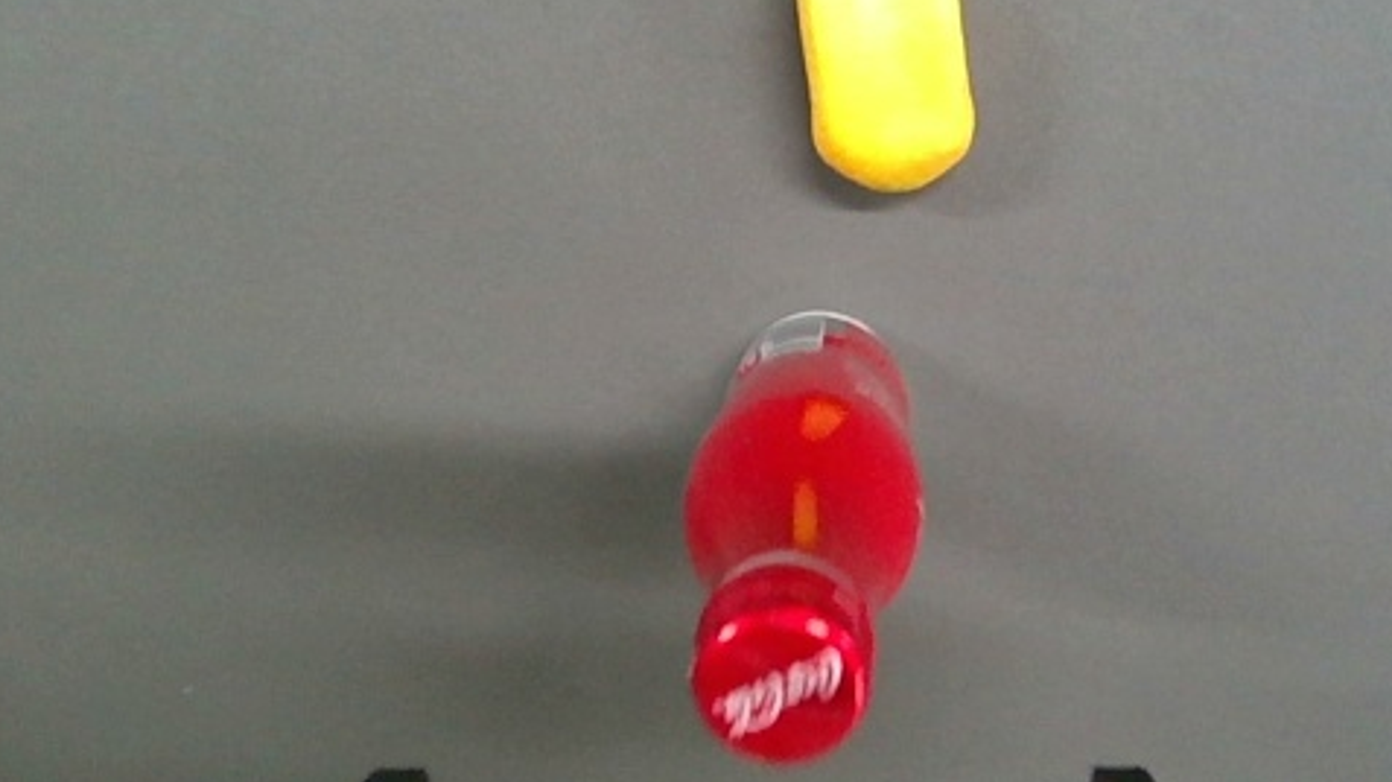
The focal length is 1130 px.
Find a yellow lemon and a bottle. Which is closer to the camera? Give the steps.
Yellow lemon: at (882, 21), depth ≈ 27.6 cm
Bottle: at (798, 535), depth ≈ 20.1 cm
Comparison: 20.1 < 27.6
Answer: bottle
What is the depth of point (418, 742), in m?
0.375
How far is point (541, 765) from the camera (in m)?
0.377
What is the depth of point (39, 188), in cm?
33.1
